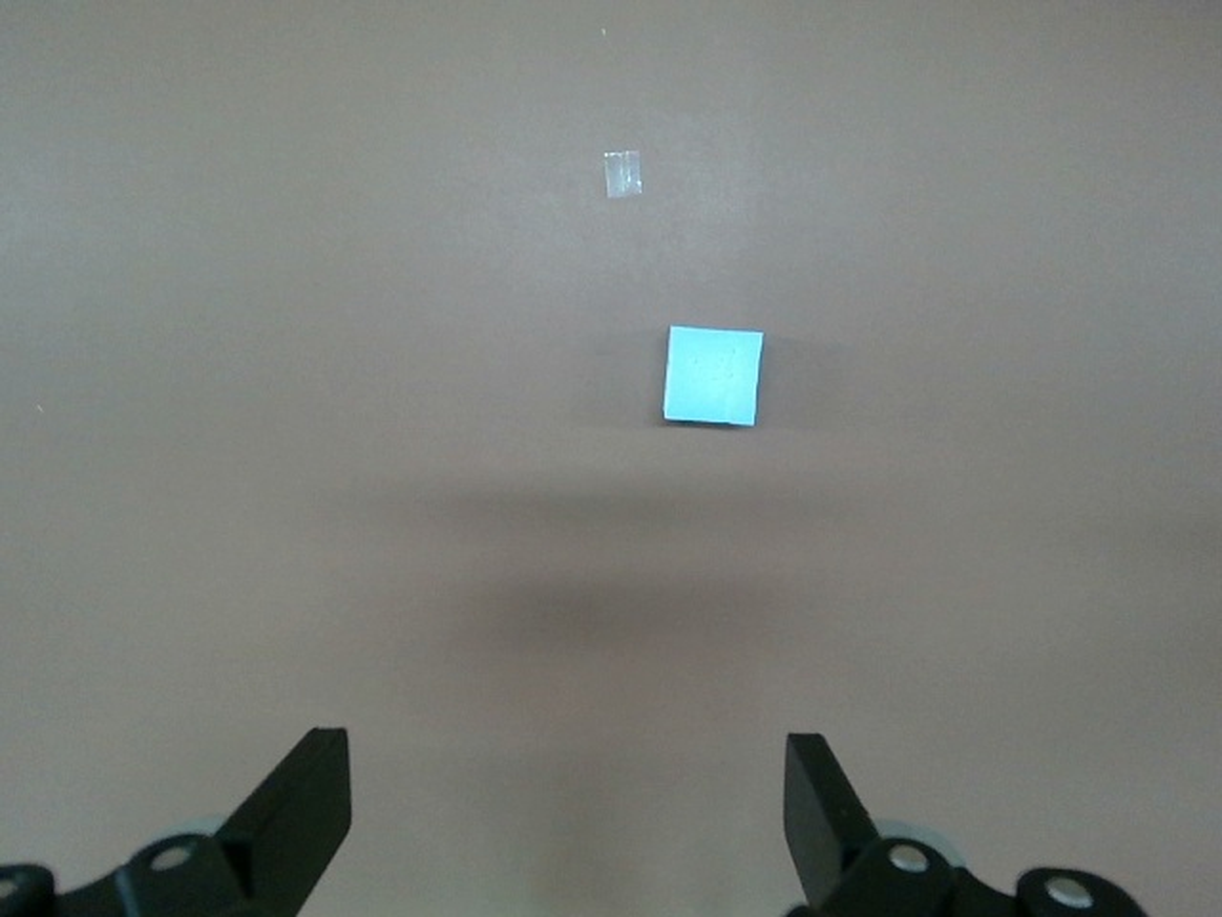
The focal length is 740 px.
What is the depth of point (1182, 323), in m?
0.520
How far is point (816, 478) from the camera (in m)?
0.555
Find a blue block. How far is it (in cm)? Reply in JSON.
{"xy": [711, 362], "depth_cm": 50.7}
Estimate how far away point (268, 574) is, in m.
0.586
